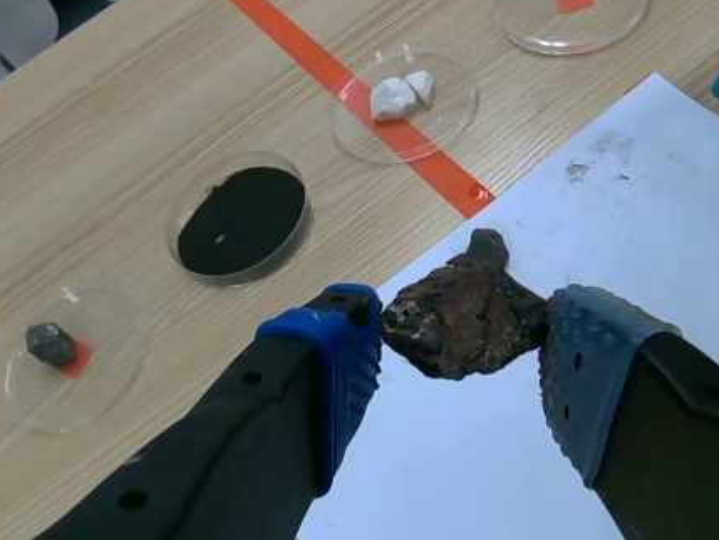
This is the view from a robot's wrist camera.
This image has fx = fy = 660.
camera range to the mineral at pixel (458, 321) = 141 millimetres.
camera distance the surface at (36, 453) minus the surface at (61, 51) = -199 millimetres.
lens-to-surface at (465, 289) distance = 142 millimetres.
